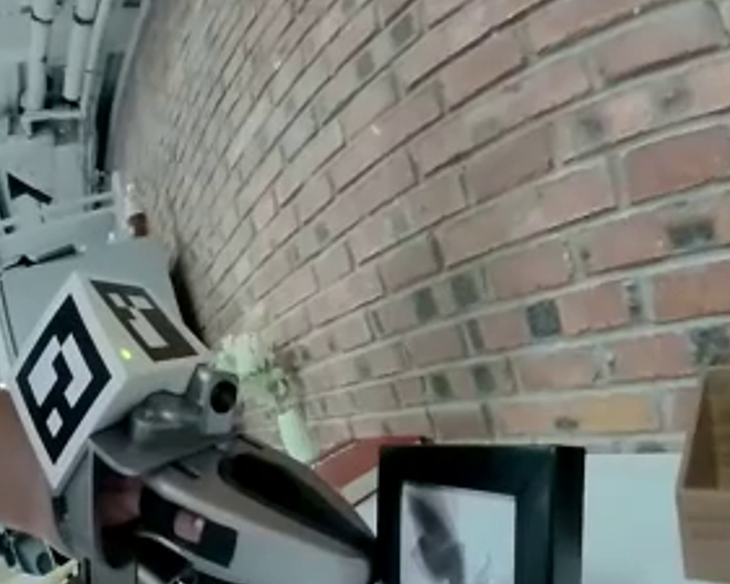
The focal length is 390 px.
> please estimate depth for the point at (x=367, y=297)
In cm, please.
Its depth is about 65.9cm.
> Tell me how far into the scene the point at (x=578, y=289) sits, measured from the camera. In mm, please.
Somewhere near 375mm.
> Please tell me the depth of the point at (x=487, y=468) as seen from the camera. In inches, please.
Around 4.3in.
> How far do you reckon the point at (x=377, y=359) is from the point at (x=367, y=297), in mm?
Somewhere around 102mm.
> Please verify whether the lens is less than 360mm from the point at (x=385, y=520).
yes
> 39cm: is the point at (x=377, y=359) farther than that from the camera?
yes
